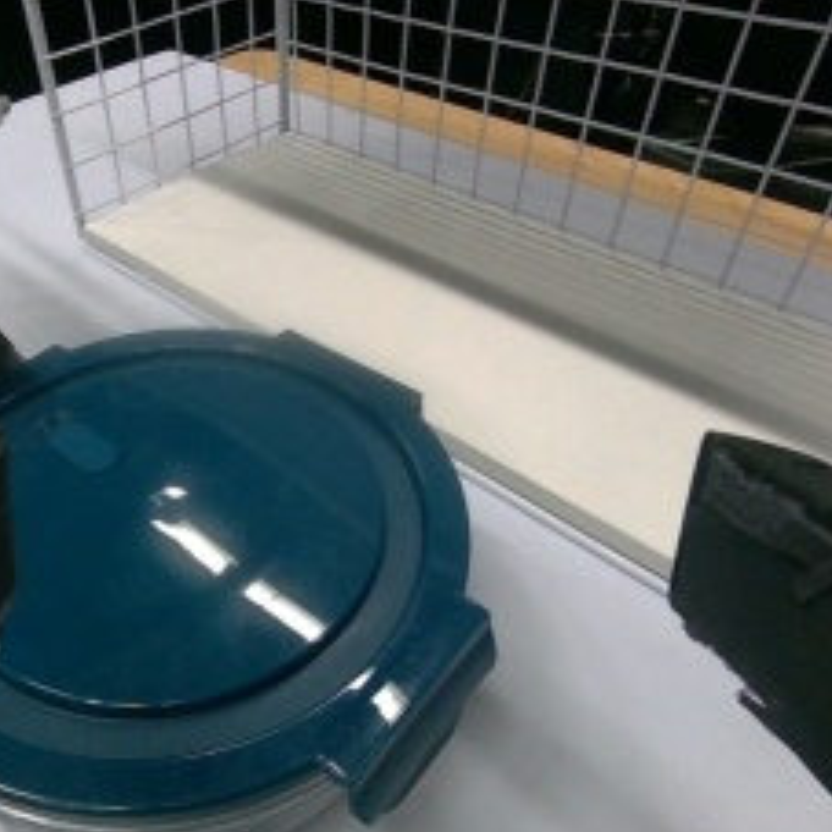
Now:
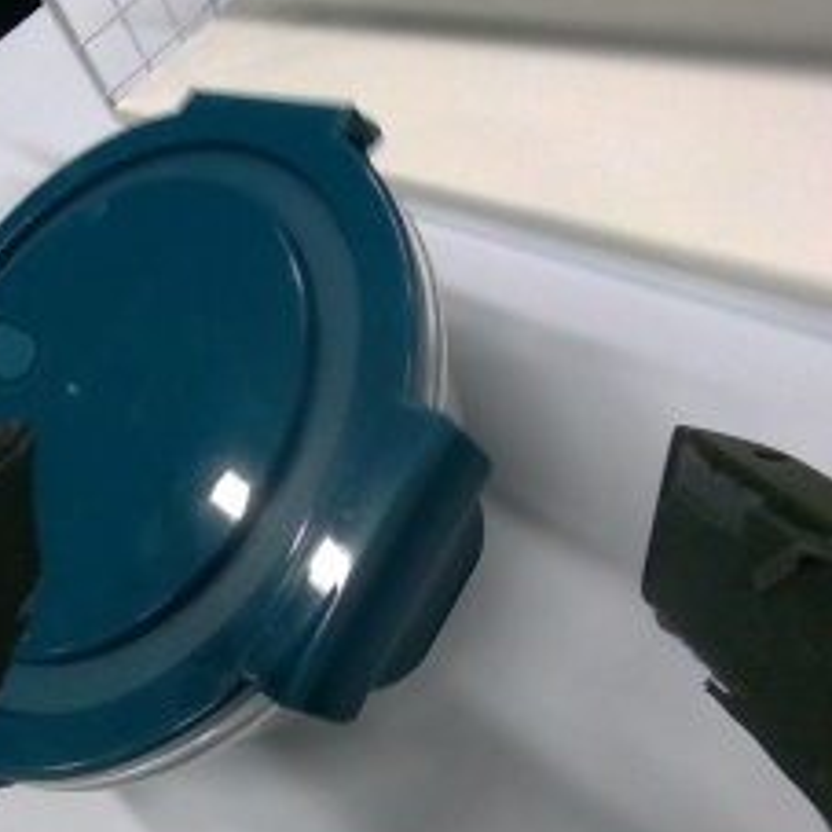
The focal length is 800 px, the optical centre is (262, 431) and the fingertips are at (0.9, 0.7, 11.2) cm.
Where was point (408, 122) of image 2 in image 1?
[353, 326]
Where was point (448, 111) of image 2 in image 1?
[386, 326]
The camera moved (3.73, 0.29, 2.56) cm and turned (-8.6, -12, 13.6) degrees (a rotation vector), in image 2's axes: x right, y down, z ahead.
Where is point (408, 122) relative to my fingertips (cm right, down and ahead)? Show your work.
Same point in image 1: (353, 326)
Lens distortion: small
With the camera's turn undone = (353, 326) rotated by (8.6, 12, -13.6) degrees = (489, 152)
Shift in x = 489 - 408 = 81 px
Pixels from centre = 489 - 262 = 227 px
Depth = (focal length * move right - pixels from centre * move ahead) / shift = (800 * 3.73 - 227 * 2.56) / 81 = (2984 - 581.12) / 81 = 2402.88 / 81 = 29.7 cm
Right of the camera = (x - centre x) * depth / focal length = (408 - 262) * 29.7 / 800 = 5.4 cm
Down from the camera = (y - centre y) * depth / focal length = (122 - 431) * 29.7 / 800 = -11.5 cm
Offset = (right, down, depth) - fingertips = (5.4, -11.5, 29.7) - (0.9, 0.7, 11.2) = (4.5, -12.2, 18.5) cm
Is that point where the fingertips would close? no
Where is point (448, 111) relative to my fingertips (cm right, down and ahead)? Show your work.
Same point in image 1: (386, 326)
Lens distortion: small
With the camera's turn undone = (386, 326) rotated by (8.6, 12, -13.6) degrees = (526, 142)
Shift in x = 526 - 448 = 78 px
Pixels from centre = 526 - 262 = 264 px
Depth = (focal length * move right - pixels from centre * move ahead) / shift = (800 * 3.73 - 264 * 2.56) / 78 = (2984 - 675.84) / 78 = 2308.16 / 78 = 29.6 cm
Right of the camera = (x - centre x) * depth / focal length = (448 - 262) * 29.6 / 800 = 6.9 cm
Down from the camera = (y - centre y) * depth / focal length = (111 - 431) * 29.6 / 800 = -11.8 cm
Offset = (right, down, depth) - fingertips = (6.9, -11.8, 29.6) - (0.9, 0.7, 11.2) = (6.0, -12.5, 18.4) cm
Is that point where the fingertips would close? no
